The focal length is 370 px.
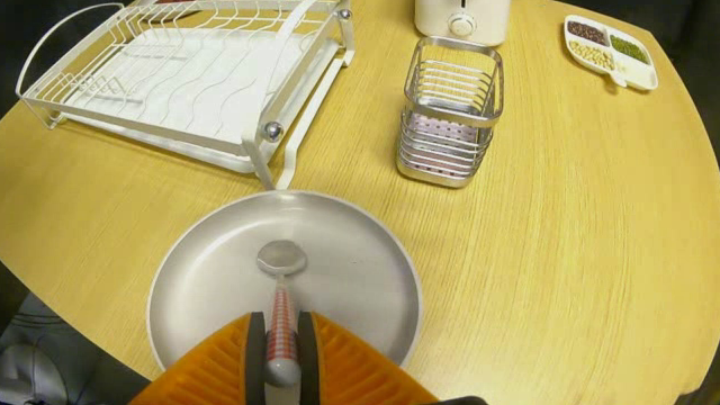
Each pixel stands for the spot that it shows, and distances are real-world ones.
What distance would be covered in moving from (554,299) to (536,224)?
2.82 inches

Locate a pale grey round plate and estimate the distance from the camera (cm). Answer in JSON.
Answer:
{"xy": [343, 281], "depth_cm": 25.8}

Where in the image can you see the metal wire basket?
(450, 113)

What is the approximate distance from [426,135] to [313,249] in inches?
5.49

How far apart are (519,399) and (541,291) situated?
92mm

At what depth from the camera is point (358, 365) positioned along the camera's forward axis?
0.346 ft

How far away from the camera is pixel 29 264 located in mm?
272

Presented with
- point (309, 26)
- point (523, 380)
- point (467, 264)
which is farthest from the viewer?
point (309, 26)

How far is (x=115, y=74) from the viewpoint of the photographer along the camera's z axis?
0.428m

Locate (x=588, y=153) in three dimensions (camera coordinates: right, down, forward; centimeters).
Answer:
(23.2, -4.8, 31.4)

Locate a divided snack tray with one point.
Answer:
(610, 52)

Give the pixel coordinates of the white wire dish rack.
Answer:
(197,73)

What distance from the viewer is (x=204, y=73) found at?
40.4 centimetres

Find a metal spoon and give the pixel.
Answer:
[281,304]

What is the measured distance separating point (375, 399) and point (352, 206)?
0.623 ft

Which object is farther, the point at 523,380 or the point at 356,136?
the point at 356,136

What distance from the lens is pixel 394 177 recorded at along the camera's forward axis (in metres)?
0.312

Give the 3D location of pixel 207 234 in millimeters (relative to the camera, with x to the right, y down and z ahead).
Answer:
(-119, 31, 273)

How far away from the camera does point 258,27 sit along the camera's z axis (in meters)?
0.449

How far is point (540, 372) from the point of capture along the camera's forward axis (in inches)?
8.23

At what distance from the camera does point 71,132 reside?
1.259 feet

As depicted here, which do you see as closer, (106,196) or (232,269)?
(232,269)
